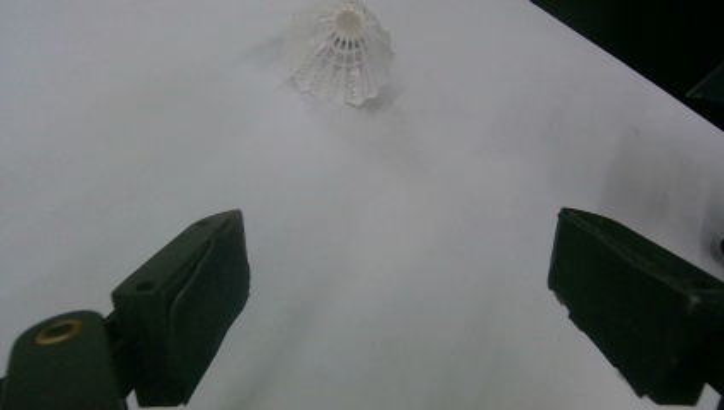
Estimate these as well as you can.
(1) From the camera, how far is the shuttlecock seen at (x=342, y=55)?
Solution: 25.2 cm
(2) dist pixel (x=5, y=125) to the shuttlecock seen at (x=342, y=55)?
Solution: 18.4 cm
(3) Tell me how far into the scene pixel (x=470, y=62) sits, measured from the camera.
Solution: 28.8 cm
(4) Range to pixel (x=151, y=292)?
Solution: 6.1 cm
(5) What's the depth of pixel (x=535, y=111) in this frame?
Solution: 28.1 cm
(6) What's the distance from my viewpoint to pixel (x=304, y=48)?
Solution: 24.6 cm
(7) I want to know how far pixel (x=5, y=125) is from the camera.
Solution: 17.0 cm
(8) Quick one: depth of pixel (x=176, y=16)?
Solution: 22.9 cm
